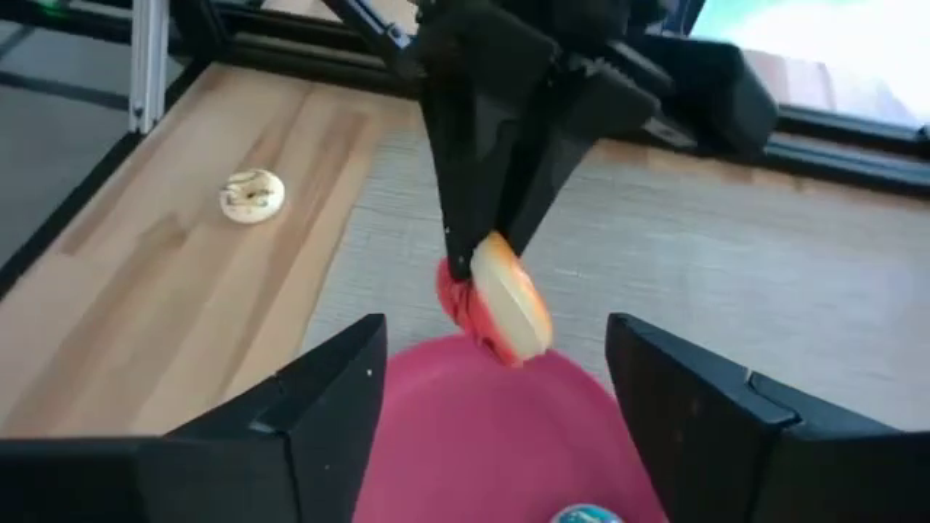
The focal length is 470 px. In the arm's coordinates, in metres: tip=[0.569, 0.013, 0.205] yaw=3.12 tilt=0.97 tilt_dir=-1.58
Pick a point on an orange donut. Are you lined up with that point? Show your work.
Orange donut: pixel (504, 308)
Where the gripper would land if it went straight down: (487, 492)
Offset right in the picture ≈ 0.001 m
Offset up in the picture ≈ 0.021 m
Picture right, in the arm's axes = (cos(yaw), sin(yaw)) = (cos(3.12), sin(3.12)) = (-1.000, 0.022)
Picture up, in the arm's axes = (-sin(yaw), cos(yaw)) = (-0.022, -1.000)
Move = offset right * picture right + offset up * picture up = 0.001 * (-1.000, 0.022) + 0.021 * (-0.022, -1.000) = (-0.001, -0.021) m
Target = tip + move = (0.569, 0.013) + (-0.001, -0.021) = (0.568, -0.008) m
Length of the move = sqrt((-0.001)^2 + (-0.021)^2) = 0.021 m
Lined up (within 0.02 m)? 0.021 >= 0.02, so no
